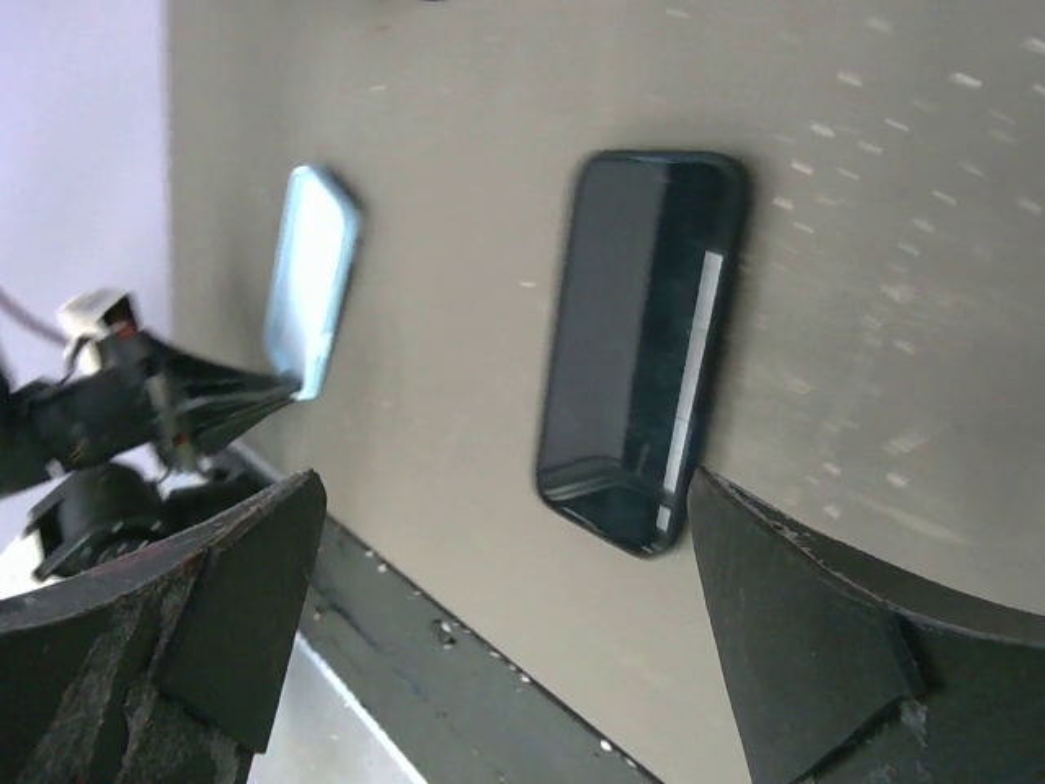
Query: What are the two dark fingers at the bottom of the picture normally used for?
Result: They are normally used to grasp and hold objects.
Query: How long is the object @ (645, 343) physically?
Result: 0.150 meters
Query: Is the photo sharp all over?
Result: No, it is somewhat soft overall, and the left side is especially blurry.
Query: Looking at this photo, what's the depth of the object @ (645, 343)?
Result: 0.238 meters
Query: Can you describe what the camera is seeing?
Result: A dark, glossy, phone-shaped object with rounded corners lies on a worn grey-brown surface, between two dark gripper fingers at the bottom of the view. Farther left is a pale blue, flat object, with the black tip of what looks like another robot gripper next to it. The surface has many light scuffs and ends at a dark, chipped edge near the bottom.
